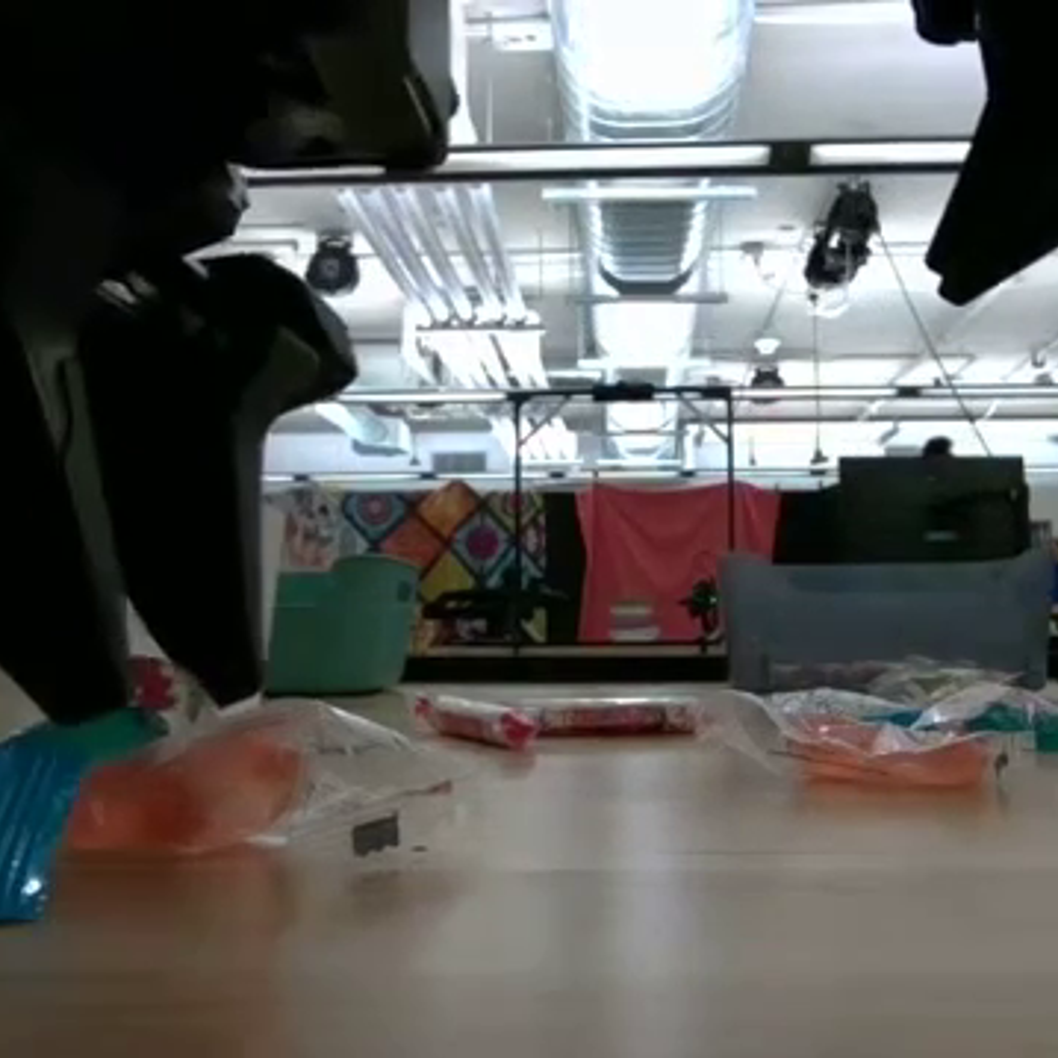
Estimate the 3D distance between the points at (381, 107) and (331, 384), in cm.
9.3
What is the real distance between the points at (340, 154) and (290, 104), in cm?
1.8
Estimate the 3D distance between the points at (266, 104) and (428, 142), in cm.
3.0
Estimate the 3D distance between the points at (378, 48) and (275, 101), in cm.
2.7
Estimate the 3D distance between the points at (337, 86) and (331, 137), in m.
0.018
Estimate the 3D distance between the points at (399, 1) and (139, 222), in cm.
6.3
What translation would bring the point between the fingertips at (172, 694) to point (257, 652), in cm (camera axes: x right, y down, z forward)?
0.5, -0.4, 2.5
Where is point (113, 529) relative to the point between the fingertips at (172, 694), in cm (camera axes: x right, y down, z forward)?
-2.5, -2.7, 2.9
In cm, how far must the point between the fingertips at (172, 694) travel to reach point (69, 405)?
5.1
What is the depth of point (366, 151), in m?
0.191
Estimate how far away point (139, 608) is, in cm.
18.4
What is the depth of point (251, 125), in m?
0.181
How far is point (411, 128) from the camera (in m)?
0.182
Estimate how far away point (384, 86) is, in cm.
16.8
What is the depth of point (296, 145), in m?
0.188
